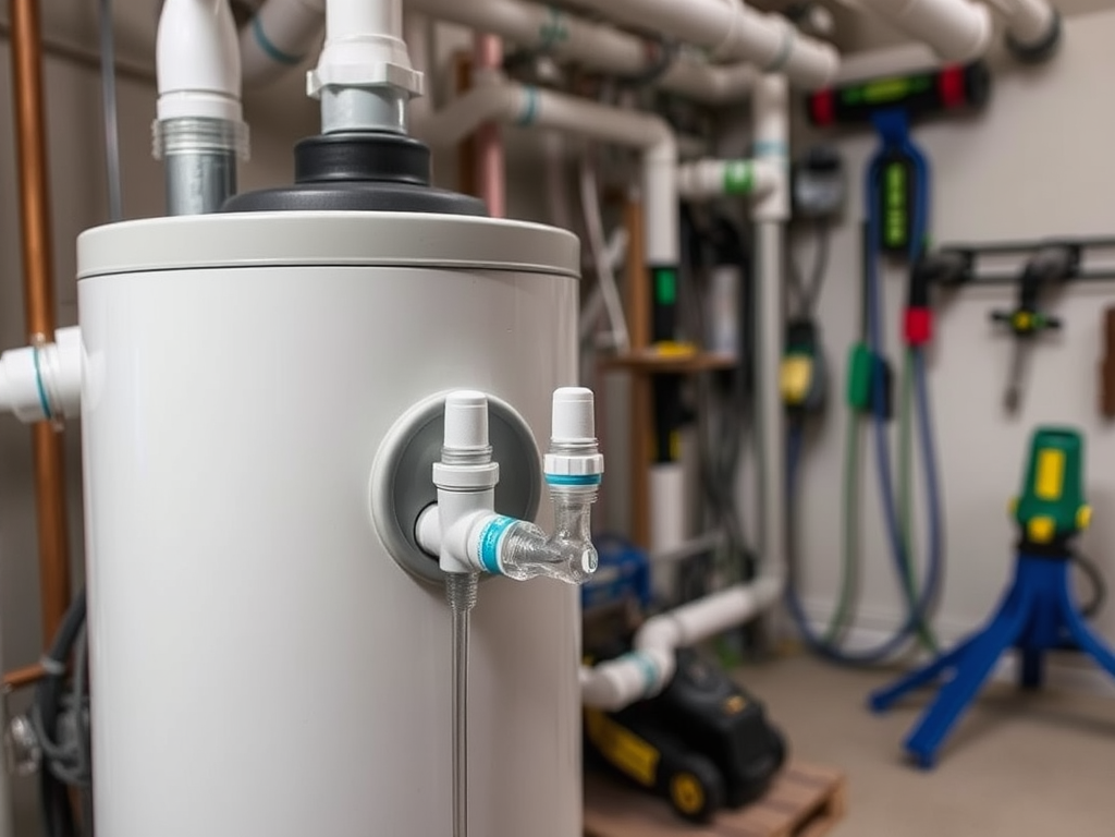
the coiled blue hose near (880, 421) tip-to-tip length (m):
1.18
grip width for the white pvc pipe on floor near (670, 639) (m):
0.09
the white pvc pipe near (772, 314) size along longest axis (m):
1.05
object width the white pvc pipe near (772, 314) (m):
0.06
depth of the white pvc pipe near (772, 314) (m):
3.30
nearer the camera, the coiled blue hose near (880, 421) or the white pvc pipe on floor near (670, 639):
white pvc pipe on floor
